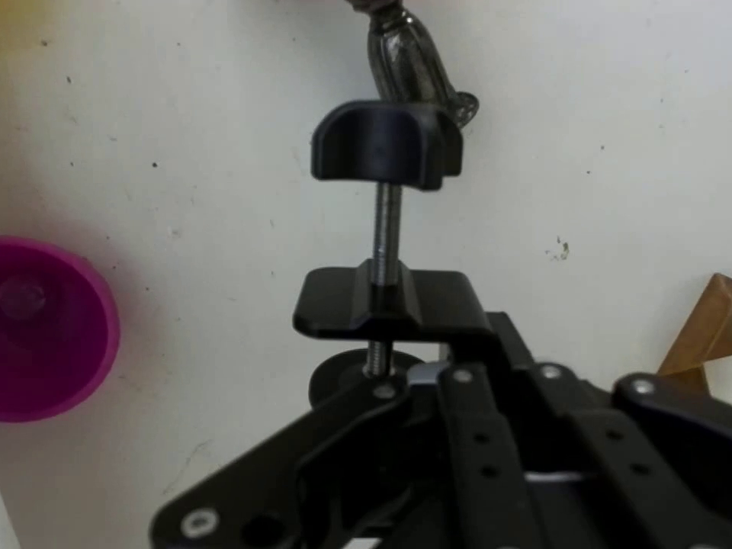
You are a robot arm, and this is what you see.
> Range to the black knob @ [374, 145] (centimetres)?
Depth: 13.0 cm.
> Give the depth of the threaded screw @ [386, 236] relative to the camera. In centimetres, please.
Roughly 14.8 cm.
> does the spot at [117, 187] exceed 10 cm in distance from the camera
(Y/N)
Y
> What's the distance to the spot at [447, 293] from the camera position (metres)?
The camera is 0.161 m from the spot at [447, 293].
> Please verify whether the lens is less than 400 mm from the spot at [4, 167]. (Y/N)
Y
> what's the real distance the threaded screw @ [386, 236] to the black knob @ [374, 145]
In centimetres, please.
About 2.7 cm.
